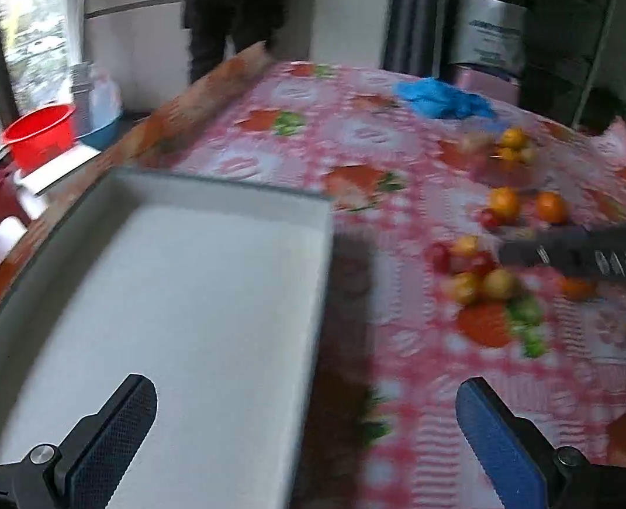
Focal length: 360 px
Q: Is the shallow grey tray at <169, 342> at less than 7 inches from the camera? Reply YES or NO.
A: NO
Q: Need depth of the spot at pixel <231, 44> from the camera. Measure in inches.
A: 48.1
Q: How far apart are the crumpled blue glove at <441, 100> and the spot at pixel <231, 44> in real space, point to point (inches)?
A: 41.3
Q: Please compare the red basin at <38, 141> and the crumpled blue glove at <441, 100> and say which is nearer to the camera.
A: crumpled blue glove
